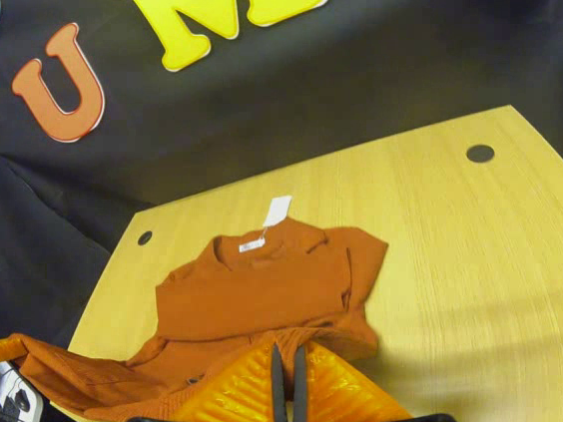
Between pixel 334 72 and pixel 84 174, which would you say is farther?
pixel 84 174

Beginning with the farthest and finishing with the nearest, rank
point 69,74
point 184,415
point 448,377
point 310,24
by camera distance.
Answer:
point 69,74, point 310,24, point 448,377, point 184,415

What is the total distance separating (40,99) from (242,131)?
0.49 metres

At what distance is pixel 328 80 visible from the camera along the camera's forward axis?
0.51 m

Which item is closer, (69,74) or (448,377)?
(448,377)

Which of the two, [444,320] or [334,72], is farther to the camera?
[334,72]

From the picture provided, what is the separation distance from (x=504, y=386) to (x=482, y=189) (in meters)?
0.38

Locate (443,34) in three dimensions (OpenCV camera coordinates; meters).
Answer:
(0.269, -0.331, 0.408)

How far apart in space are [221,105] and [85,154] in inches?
14.96

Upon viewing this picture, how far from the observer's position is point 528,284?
33.2 centimetres

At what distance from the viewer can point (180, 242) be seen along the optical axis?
2.459 ft

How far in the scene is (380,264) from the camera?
474 millimetres

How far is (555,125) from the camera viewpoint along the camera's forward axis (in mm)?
482

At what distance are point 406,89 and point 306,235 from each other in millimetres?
349

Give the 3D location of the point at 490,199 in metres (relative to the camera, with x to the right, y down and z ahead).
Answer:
(0.353, -0.020, 0.462)

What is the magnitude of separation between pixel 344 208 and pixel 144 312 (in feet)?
1.61

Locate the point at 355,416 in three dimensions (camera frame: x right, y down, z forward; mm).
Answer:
(23, 74, 80)

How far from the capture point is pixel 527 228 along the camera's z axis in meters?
0.39

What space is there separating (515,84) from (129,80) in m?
0.75

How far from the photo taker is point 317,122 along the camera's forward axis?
1.898 feet

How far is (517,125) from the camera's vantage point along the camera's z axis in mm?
540

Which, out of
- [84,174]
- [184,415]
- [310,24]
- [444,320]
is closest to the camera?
[184,415]

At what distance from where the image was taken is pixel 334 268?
19.13 inches
